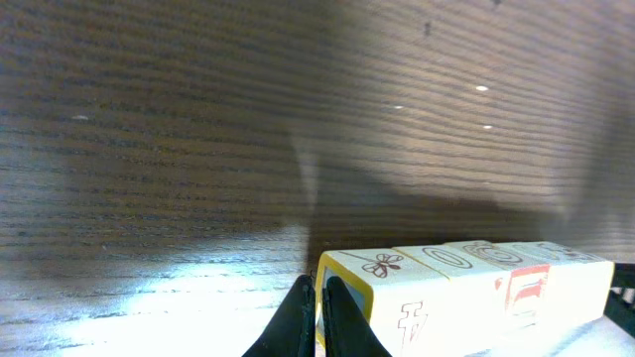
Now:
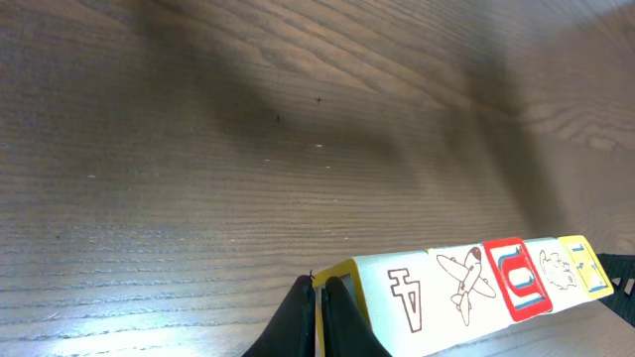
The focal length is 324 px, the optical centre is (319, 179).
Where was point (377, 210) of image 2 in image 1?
[537, 200]
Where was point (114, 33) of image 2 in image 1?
out of view
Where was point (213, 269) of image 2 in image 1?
hidden
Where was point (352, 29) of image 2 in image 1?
out of view
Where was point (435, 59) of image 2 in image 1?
out of view
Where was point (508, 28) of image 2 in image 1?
out of view
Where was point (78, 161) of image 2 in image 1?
[51, 82]
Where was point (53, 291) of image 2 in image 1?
[19, 326]
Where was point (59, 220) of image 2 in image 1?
[19, 202]
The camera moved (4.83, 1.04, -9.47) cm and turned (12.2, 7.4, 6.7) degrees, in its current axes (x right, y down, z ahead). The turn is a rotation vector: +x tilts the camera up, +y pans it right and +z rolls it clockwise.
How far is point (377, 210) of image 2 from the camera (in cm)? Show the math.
Match in image 1: (537, 200)
Lens distortion: small
Corrected for the turn = (537, 200) rotated by (-12.2, -7.4, -6.7) degrees = (491, 244)
Shift in x = 491 - 377 = 114 px
Pixels from centre = 491 - 319 = 172 px
Depth = (focal length × move right - pixels from centre × move ahead) / shift = (324 × 4.83 - 172 × (-9.47)) / 114 = (1564.92 - (-1628.84)) / 114 = 3193.76 / 114 = 28.0 cm
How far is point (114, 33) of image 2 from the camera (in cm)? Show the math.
Match in image 1: out of view, so can't triangulate
Depth ≈ 17.8 cm
